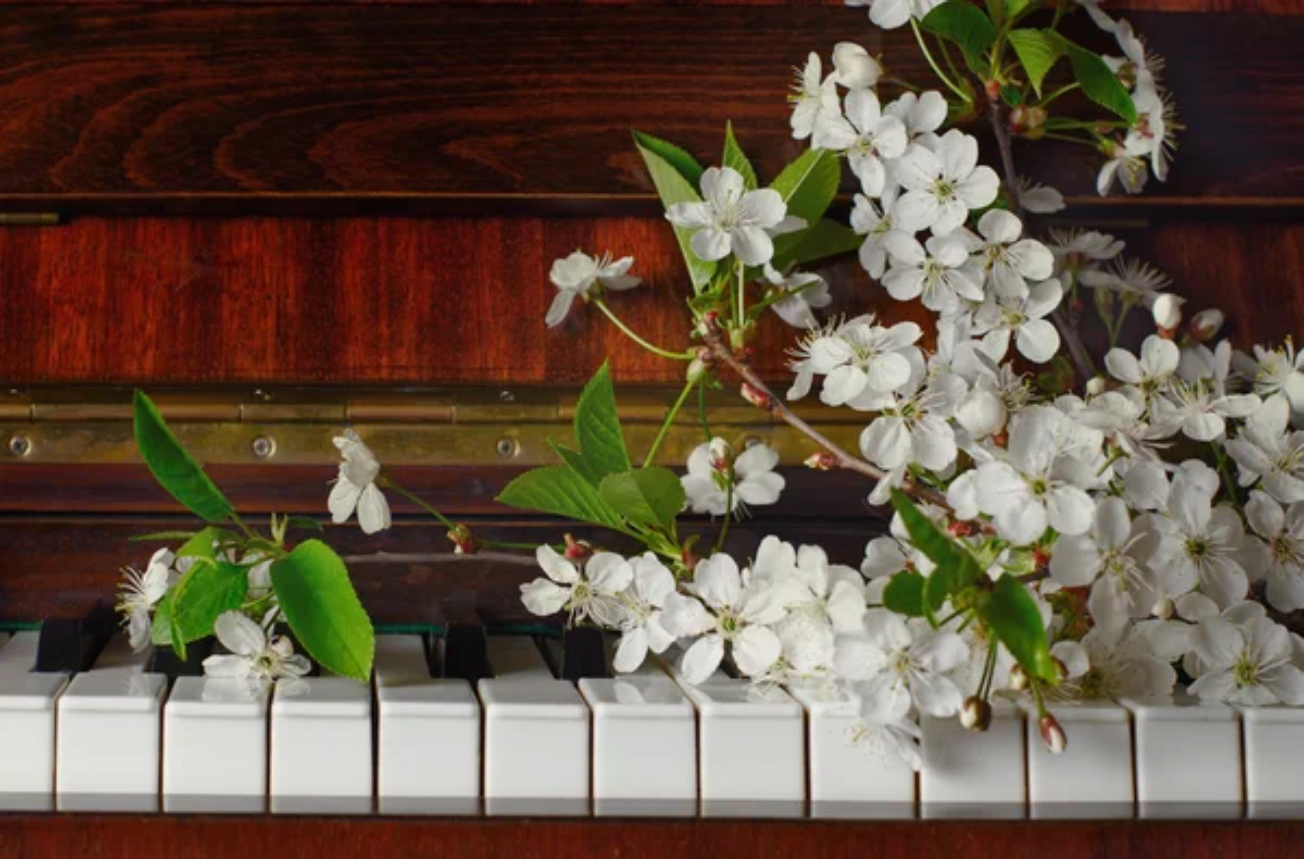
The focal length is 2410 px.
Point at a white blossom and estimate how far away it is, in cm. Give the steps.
Position in the image: (733, 218)
Opposite edges: (670, 207), (805, 225)
Size in the image = sqrt((805 - 670)^2 + (225 - 207)^2) = 136 px
Real size: about 3.2 cm
Depth = focal length * real size / size in the image = 2410 * 3.2 / 136 = 56.7 cm
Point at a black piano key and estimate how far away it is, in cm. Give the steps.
Position in the image: (464, 644)
Opposite edges: (457, 603), (472, 681)
Size in the image = sqrt((472 - 457)^2 + (681 - 603)^2) = 79 px
Real size: about 1.9 cm
Depth = focal length * real size / size in the image = 2410 * 1.9 / 79 = 58.0 cm
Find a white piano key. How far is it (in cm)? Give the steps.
Position in the image: (424, 731)
Opposite edges: (400, 636), (444, 812)
Size in the image = sqrt((444 - 400)^2 + (812 - 636)^2) = 181 px
Real size: about 3.9 cm
Depth = focal length * real size / size in the image = 2410 * 3.9 / 181 = 51.9 cm
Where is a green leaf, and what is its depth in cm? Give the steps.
Position in the image: (674, 192)
Opposite edges: (655, 138), (705, 283)
Size in the image = sqrt((705 - 655)^2 + (283 - 138)^2) = 153 px
Real size: about 3.8 cm
Depth = focal length * real size / size in the image = 2410 * 3.8 / 153 = 59.9 cm
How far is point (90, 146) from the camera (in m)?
0.60
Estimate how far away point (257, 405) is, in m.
0.62
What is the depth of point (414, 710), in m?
0.52
